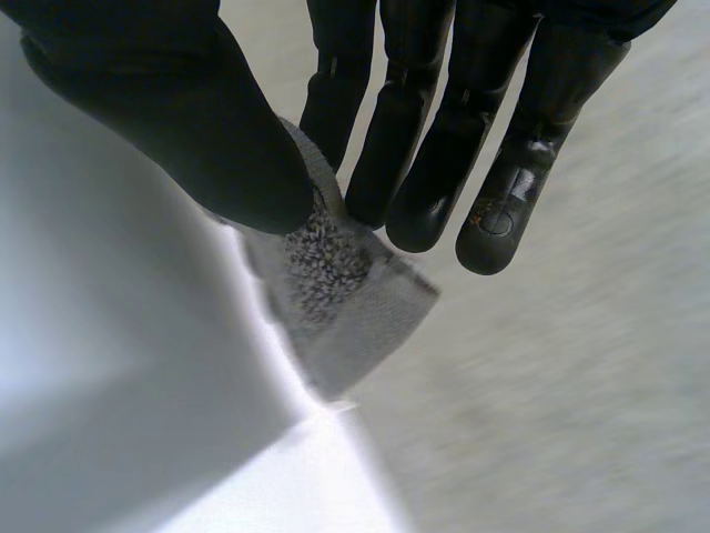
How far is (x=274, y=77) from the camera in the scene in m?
0.696

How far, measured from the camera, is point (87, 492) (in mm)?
320

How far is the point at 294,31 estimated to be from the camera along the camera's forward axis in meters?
0.692

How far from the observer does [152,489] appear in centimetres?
36.3

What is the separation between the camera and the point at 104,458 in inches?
13.31

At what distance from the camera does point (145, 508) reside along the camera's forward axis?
35.2 centimetres

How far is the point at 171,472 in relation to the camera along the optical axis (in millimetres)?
382

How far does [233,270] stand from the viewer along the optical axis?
65.1 cm
